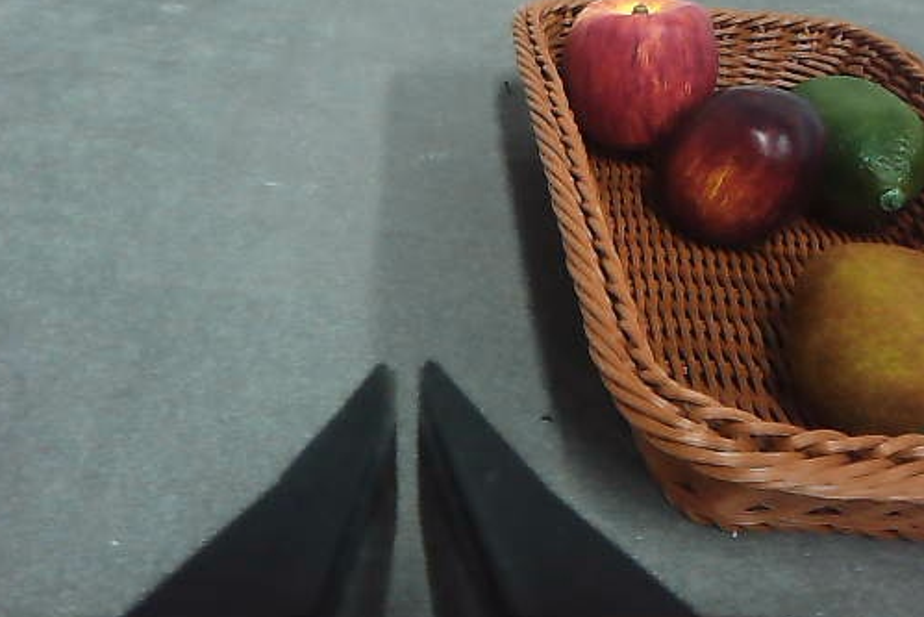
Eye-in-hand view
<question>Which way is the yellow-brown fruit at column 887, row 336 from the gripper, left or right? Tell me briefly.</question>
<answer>Should be right.</answer>
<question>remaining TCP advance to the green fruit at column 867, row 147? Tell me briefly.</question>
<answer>Looks like 0.217 m.</answer>
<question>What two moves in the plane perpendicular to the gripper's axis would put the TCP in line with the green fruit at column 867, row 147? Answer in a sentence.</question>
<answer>Go 0.182 m right and 0.033 m down.</answer>
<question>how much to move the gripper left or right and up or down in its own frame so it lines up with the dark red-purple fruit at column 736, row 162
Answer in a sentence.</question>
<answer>Shift 0.122 m right and 0.031 m down.</answer>
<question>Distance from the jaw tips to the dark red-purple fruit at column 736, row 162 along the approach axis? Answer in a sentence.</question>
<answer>That'd be 0.195 m.</answer>
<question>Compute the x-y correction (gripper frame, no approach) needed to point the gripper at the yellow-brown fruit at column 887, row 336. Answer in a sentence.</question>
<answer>Shift 0.141 m right and 0.058 m down.</answer>
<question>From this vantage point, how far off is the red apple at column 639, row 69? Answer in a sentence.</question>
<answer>It's about 0.360 m away.</answer>
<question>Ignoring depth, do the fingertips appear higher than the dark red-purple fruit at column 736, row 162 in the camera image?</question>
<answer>No.</answer>
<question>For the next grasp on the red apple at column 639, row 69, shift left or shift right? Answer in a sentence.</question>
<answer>For the red apple at column 639, row 69, it's right.</answer>
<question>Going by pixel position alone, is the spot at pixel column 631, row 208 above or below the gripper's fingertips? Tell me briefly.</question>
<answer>In the picture, the spot at pixel column 631, row 208 is above the gripper's fingertips.</answer>
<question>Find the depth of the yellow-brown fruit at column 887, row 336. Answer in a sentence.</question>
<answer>It's roughly 0.250 m from the lens.</answer>
